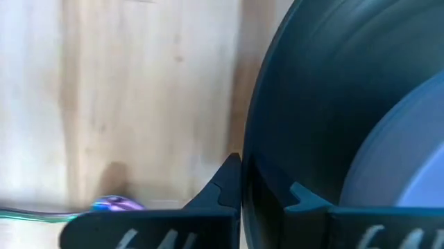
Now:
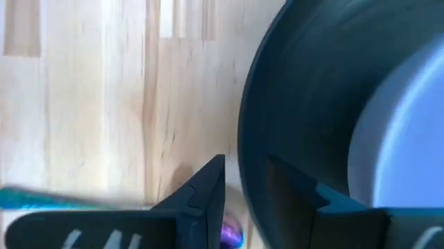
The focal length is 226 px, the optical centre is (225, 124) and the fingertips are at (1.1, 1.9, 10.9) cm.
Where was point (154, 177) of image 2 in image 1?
[79, 177]
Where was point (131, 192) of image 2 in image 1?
[51, 195]
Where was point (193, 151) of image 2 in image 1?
[127, 147]
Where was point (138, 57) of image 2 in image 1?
[53, 22]
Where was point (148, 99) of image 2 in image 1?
[68, 79]
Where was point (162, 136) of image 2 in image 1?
[88, 127]
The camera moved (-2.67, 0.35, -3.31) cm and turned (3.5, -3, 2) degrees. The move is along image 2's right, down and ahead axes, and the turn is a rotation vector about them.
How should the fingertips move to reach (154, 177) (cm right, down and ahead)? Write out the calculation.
In image 1: (79, 177)
Lens distortion: small
With the camera's turn undone = (79, 177) rotated by (-3.5, 3, -2) degrees = (95, 195)
Parallax in x = 95 - 154 = -59 px
Pixels from centre = 95 - 225 = -130 px
Depth = (focal length · move right - pixels from centre · move ahead) / parallax = (226 · (-2.67) - (-130) · (-3.31)) / (-59) = (-603.42 - 430.3) / (-59) = -1033.72 / (-59) = 17.5 cm
Right of the camera = (x - centre x) · depth / focal length = (154 - 225) · 17.5 / 226 = -5.5 cm
Down from the camera = (y - centre y) · depth / focal length = (177 - 124) · 17.5 / 226 = 4.1 cm
Offset = (right, down, depth) - fingertips = (-5.5, 4.1, 17.5) - (1.1, 1.9, 10.9) = (-6.6, 2.2, 6.6) cm
Between the fingers? no
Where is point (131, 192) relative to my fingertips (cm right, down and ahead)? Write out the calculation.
In image 1: (51, 195)
Lens distortion: small
With the camera's turn undone = (51, 195) rotated by (-3.5, 3, -2) degrees = (68, 213)
Parallax in x = 68 - 131 = -63 px
Pixels from centre = 68 - 225 = -157 px
Depth = (focal length · move right - pixels from centre · move ahead) / parallax = (226 · (-2.67) - (-157) · (-3.31)) / (-63) = (-603.42 - 519.67) / (-63) = -1123.09 / (-63) = 17.8 cm
Right of the camera = (x - centre x) · depth / focal length = (131 - 225) · 17.8 / 226 = -7.4 cm
Down from the camera = (y - centre y) · depth / focal length = (192 - 124) · 17.8 / 226 = 5.4 cm
Offset = (right, down, depth) - fingertips = (-7.4, 5.4, 17.8) - (1.1, 1.9, 10.9) = (-8.5, 3.5, 6.9) cm
Between the fingers? no
